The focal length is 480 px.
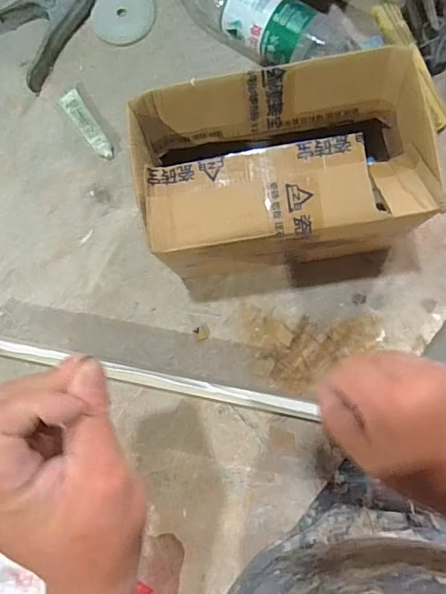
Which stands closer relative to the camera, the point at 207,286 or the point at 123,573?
the point at 123,573

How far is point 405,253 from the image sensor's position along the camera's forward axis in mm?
510

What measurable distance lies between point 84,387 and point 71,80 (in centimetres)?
44.1

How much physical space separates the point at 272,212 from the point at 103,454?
0.690 feet

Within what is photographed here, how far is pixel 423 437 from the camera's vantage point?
0.288m

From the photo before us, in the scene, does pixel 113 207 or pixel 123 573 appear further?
pixel 113 207

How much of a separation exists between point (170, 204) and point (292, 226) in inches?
3.69

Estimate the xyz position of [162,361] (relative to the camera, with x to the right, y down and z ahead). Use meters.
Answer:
(-0.066, 0.071, 0.518)

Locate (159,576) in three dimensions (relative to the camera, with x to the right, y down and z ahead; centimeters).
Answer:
(-6.5, 28.8, 49.5)

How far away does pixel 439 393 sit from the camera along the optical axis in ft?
0.950

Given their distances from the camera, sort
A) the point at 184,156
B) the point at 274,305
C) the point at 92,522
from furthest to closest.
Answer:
the point at 274,305, the point at 184,156, the point at 92,522

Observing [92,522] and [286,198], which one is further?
[286,198]

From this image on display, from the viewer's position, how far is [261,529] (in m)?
0.495

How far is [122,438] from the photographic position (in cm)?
51.1

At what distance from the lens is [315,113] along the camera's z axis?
412 mm

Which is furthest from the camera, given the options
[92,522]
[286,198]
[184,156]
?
[184,156]

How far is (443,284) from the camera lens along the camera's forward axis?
0.507m

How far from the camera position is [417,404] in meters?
0.285

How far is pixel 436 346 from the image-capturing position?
1.343 metres

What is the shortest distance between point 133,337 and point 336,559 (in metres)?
0.284

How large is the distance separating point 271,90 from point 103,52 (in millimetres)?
269

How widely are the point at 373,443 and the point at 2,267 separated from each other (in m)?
0.439

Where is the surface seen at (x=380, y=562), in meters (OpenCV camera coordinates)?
(0.111, 0.188, 0.345)
